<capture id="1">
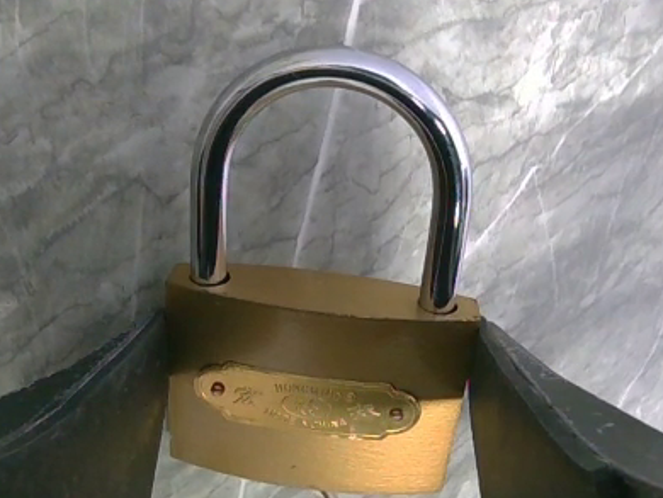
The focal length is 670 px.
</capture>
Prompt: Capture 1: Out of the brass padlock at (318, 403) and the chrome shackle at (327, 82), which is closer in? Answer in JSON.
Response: {"value": "chrome shackle"}

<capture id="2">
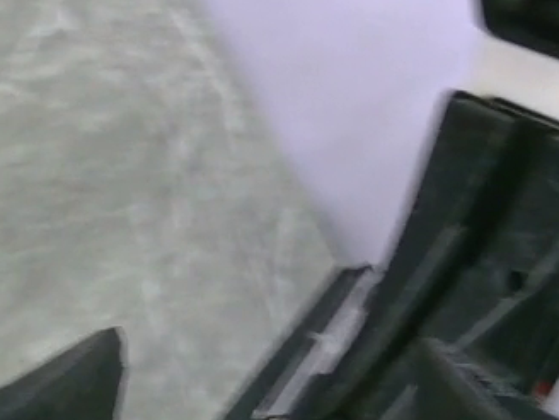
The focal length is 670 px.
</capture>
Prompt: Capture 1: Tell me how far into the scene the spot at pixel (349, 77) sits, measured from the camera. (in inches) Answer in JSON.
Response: {"value_in": 4.5}

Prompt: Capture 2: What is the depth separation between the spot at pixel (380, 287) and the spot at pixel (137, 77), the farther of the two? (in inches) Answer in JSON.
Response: {"value_in": 15.3}

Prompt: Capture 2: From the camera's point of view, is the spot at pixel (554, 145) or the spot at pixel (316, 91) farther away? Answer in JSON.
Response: {"value": "spot at pixel (316, 91)"}

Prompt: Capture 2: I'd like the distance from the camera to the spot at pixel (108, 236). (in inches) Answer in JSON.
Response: {"value_in": 19.7}

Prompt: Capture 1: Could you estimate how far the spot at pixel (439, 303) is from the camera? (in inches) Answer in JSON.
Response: {"value_in": 5.4}

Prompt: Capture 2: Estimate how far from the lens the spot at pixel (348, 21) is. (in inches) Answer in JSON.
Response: {"value_in": 26.9}

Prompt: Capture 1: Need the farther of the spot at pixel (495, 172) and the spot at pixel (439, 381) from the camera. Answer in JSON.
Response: {"value": "spot at pixel (495, 172)"}

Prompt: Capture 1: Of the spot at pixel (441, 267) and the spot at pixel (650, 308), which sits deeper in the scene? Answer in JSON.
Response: {"value": "spot at pixel (650, 308)"}

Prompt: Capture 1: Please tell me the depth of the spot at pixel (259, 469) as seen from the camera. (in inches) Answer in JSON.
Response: {"value_in": 5.9}

